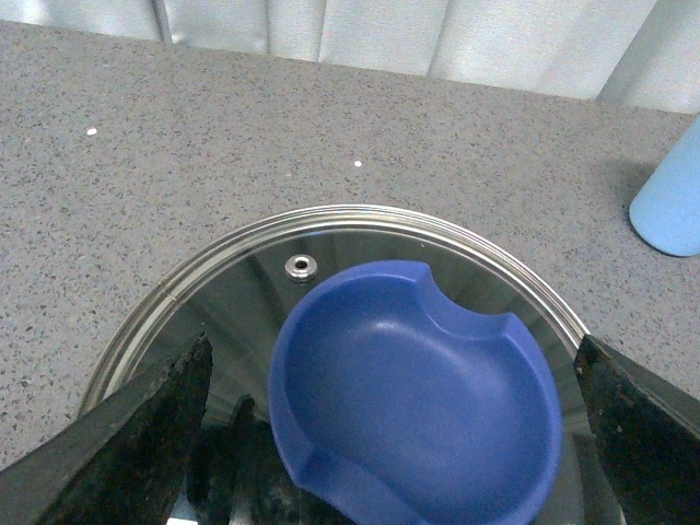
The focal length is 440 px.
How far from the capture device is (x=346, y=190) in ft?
0.970

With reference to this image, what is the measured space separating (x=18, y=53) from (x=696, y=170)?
479 mm

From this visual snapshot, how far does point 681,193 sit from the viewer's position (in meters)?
0.274

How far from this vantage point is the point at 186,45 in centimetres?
36.4

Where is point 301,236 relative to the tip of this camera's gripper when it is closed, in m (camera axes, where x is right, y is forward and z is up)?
(-0.029, 0.066, 0.031)

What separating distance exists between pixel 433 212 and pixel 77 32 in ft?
1.070

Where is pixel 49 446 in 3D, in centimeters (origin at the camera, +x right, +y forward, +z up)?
(-4.5, 6.5, -2.7)

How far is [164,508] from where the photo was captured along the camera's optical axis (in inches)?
3.22

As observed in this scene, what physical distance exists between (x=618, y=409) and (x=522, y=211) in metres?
0.244

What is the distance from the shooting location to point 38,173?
0.270 meters

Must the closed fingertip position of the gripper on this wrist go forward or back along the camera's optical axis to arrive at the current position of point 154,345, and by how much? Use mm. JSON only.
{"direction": "forward", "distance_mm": 48}

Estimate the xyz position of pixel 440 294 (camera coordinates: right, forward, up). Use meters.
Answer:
(0.021, 0.102, -0.006)

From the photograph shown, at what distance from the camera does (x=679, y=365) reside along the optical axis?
25.6 cm

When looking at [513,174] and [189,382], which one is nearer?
[189,382]

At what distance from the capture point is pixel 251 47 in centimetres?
36.8

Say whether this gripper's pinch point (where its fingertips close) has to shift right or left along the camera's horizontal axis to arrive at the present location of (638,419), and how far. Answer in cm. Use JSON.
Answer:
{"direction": "right", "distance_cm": 4.3}

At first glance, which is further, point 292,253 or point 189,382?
point 292,253

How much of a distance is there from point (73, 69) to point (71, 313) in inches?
8.47

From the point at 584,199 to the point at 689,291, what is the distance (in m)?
0.092

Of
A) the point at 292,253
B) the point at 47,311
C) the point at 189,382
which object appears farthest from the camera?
the point at 47,311

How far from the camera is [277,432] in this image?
0.079 metres

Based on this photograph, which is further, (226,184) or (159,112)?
(159,112)

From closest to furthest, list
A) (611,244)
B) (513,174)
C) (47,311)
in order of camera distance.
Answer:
(47,311) < (611,244) < (513,174)

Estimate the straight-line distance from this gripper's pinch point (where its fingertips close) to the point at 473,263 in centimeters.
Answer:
8.0

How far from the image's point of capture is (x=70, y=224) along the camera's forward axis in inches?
9.91

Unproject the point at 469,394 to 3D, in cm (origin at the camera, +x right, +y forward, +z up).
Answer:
(2.6, 9.4, -2.7)

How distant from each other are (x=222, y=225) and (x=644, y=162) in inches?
13.57
